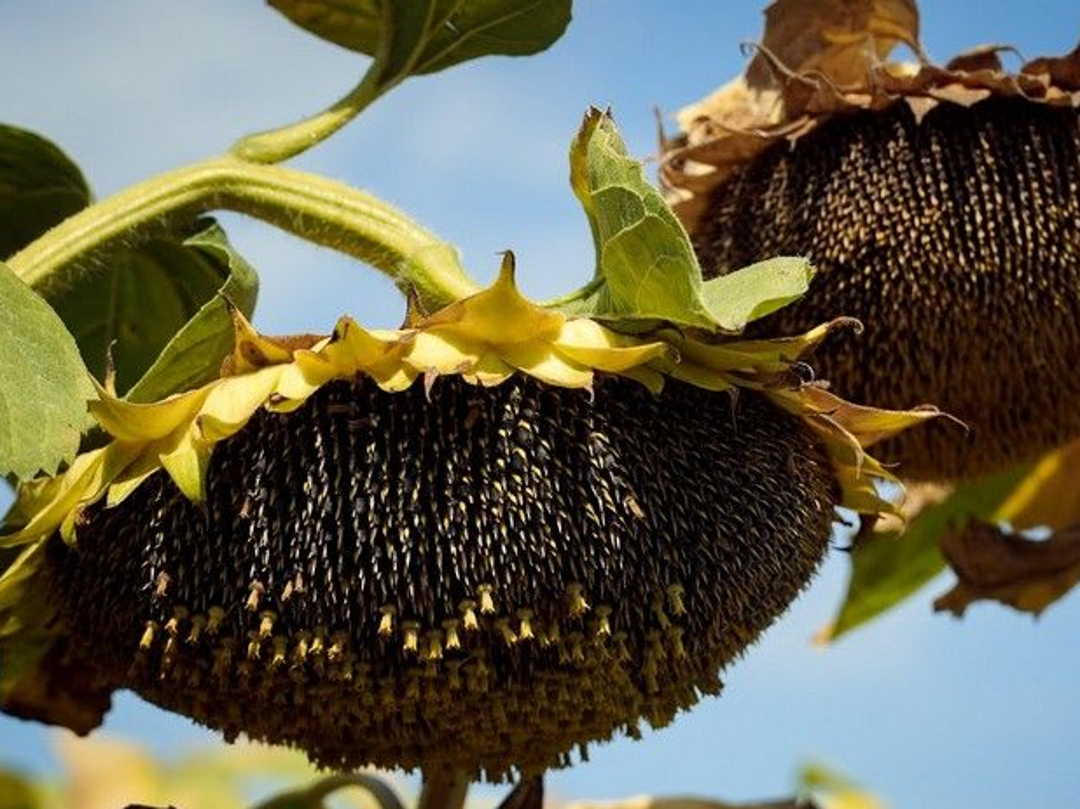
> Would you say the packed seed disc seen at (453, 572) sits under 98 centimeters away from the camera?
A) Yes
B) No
A) Yes
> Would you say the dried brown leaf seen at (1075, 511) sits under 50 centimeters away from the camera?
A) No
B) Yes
A) No
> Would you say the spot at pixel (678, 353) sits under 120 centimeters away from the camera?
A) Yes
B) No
A) Yes
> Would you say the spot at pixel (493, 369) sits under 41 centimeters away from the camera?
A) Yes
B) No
B) No
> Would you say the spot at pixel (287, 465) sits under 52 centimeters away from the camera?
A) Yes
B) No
B) No
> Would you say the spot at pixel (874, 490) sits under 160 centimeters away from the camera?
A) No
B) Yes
B) Yes
